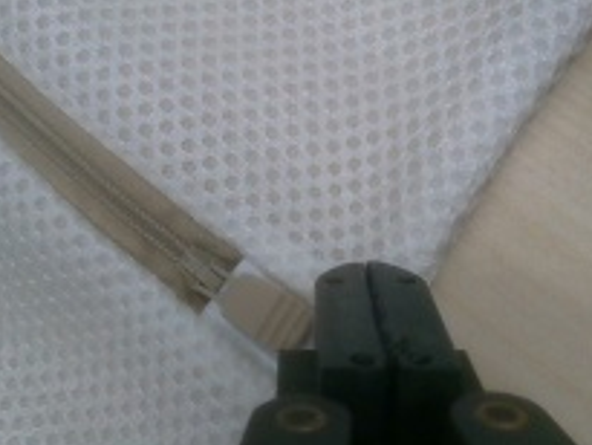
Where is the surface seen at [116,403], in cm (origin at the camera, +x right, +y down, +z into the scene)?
(-3.0, 3.0, 10.4)

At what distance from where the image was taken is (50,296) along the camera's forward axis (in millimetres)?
116

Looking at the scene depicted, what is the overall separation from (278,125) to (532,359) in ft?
0.220

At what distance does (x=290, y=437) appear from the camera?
0.063m

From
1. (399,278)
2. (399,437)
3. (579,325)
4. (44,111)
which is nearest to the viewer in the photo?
(399,437)

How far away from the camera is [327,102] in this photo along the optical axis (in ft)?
0.422

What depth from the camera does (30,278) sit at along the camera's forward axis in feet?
0.401

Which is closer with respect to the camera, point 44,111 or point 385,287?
point 385,287

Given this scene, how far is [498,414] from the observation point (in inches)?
2.59

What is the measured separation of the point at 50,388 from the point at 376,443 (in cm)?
6.6

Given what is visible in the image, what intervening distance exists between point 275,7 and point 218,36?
0.013 meters

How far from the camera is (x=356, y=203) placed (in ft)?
0.357

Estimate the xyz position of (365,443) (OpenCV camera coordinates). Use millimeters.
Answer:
(8, 26, 72)

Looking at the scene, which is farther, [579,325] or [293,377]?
[579,325]

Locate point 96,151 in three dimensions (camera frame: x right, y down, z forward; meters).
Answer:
(-0.042, -0.015, 0.133)

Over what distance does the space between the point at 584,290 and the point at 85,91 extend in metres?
0.108

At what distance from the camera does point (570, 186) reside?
0.118m

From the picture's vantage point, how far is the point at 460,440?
0.062m

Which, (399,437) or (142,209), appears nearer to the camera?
(399,437)

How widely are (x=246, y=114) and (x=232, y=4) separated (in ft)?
0.082

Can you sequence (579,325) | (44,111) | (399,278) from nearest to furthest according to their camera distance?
(399,278)
(579,325)
(44,111)

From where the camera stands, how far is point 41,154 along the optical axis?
5.33 inches
